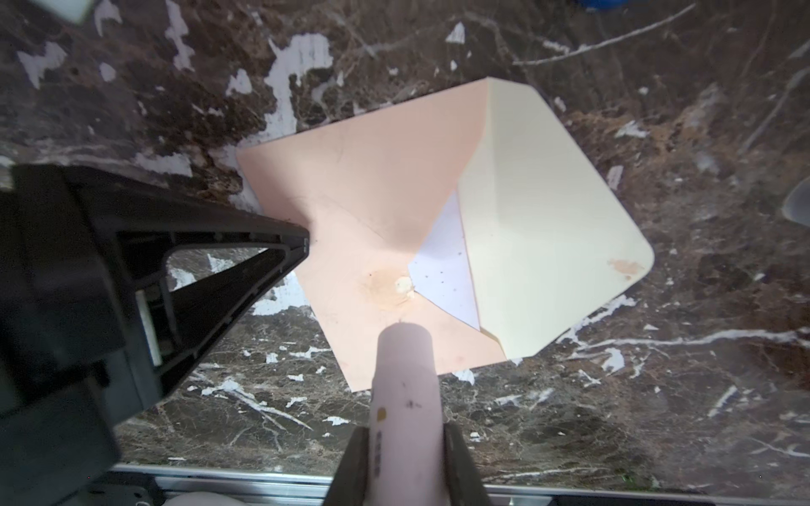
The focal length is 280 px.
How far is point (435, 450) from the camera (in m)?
0.081
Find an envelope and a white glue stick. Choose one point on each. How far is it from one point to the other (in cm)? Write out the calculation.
Envelope: pixel (473, 232), depth ≈ 14.6 cm
White glue stick: pixel (406, 440), depth ≈ 8.0 cm
Gap across the image ≈ 6.9 cm
Depth gap = 14.6 - 8.0 = 6.6 cm
Total distance = sqrt(gap across the image^2 + depth gap^2) = sqrt(6.9^2 + 6.6^2) = 9.5 cm
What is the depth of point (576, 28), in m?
0.107
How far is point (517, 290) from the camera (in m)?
0.166
